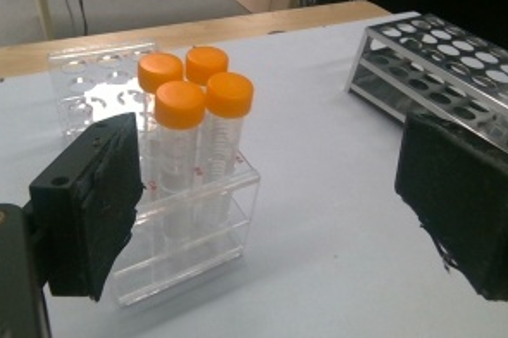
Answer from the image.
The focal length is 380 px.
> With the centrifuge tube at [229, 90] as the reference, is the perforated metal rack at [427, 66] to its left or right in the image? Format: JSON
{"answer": "right"}
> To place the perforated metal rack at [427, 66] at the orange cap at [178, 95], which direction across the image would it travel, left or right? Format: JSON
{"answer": "left"}
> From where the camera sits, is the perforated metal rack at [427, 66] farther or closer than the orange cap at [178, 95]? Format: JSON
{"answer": "farther"}
